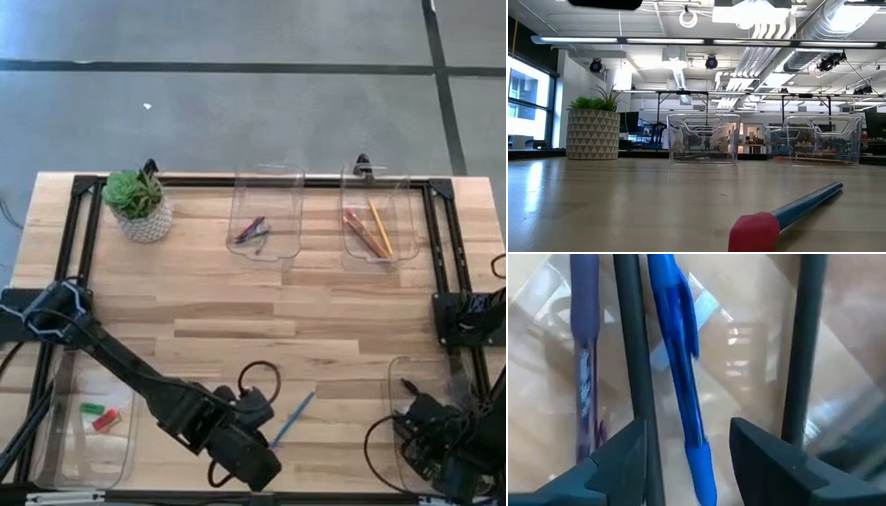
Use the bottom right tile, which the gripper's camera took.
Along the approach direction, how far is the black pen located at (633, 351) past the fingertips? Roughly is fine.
Approximately 25 millimeters.

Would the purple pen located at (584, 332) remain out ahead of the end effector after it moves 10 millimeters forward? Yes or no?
Yes.

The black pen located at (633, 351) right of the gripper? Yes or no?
No.

